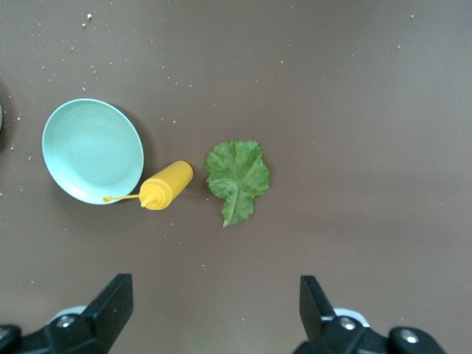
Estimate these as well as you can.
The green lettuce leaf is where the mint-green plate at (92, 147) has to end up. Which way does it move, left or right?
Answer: right
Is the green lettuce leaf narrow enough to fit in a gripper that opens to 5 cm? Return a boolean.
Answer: false
